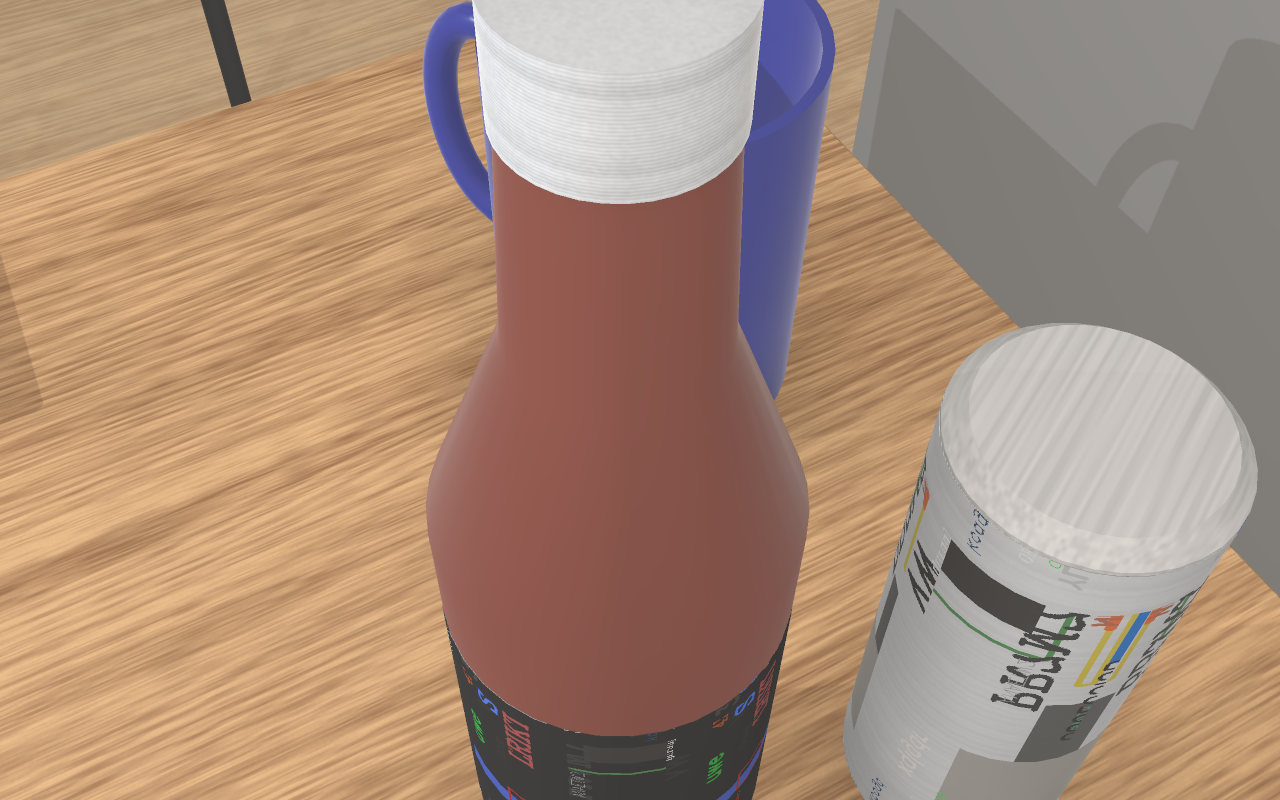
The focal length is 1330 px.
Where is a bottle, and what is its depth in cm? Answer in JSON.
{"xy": [617, 418], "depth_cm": 16.7}
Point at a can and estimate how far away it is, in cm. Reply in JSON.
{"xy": [1042, 561], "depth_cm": 21.4}
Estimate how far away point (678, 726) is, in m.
0.21
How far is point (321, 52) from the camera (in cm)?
192.2
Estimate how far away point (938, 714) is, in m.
0.27
